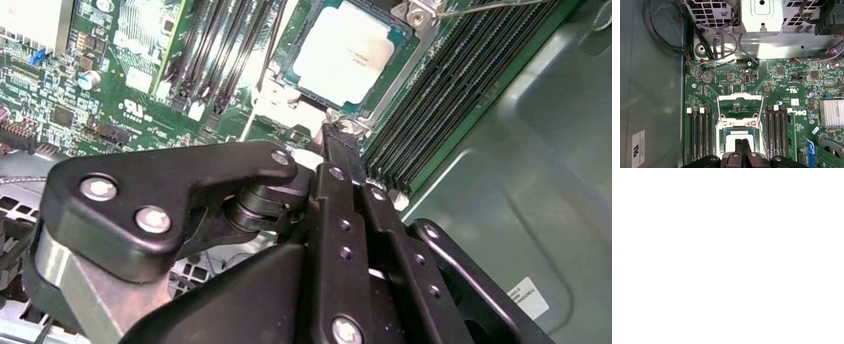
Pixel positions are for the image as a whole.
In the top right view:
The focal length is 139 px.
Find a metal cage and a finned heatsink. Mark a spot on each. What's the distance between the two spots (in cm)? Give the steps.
Metal cage: pixel (761, 15), depth ≈ 15.9 cm
Finned heatsink: pixel (832, 113), depth ≈ 21.9 cm
Difference in the image plane ≈ 17.7 cm
Depth difference = 21.9 - 15.9 = 6.0 cm
Distance = √(difference in the image plane² + depth difference²) = √(17.7² + 6.0²) = 18.7 cm
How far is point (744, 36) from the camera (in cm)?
25.6
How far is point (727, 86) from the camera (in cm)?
23.4
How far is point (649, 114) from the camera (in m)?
0.140
